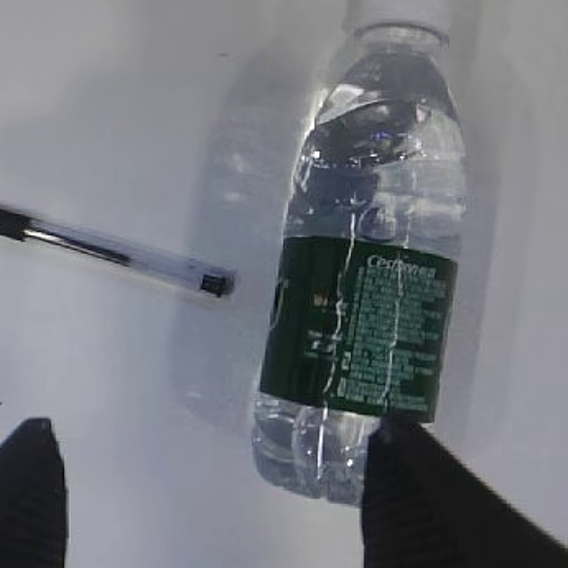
Q1. Which side would I find the bottle at [367, 267] on relative to my fingers, left or right?
a: right b: left
A1. a

Q2. In this picture, how far from the camera is the bottle at [367, 267]?
a: 63.6 centimeters b: 100.6 centimeters c: 25.4 centimeters d: 40.2 centimeters
A2. c

